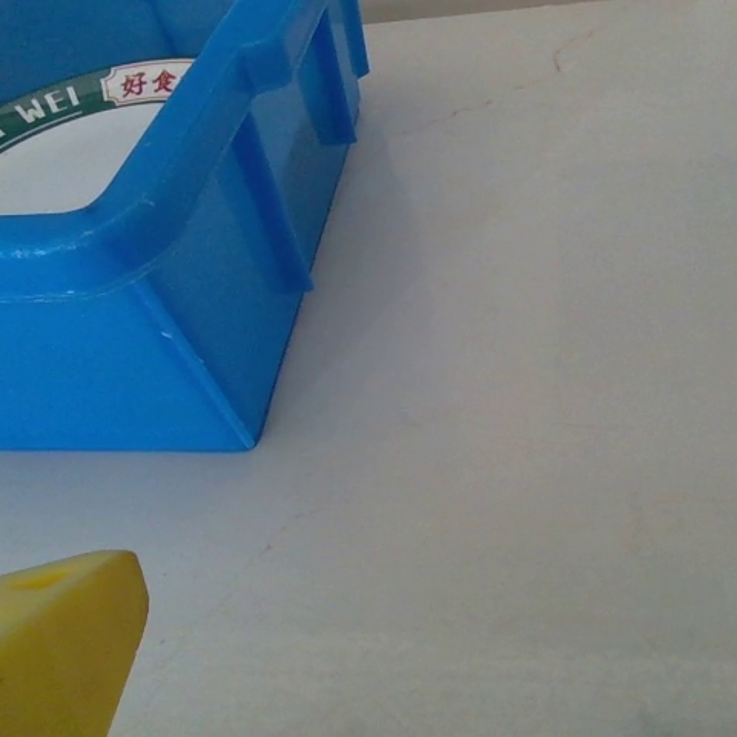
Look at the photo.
Input: Fingertips to the plastic bin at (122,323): how far?
Output: Approx. 9.2 cm.
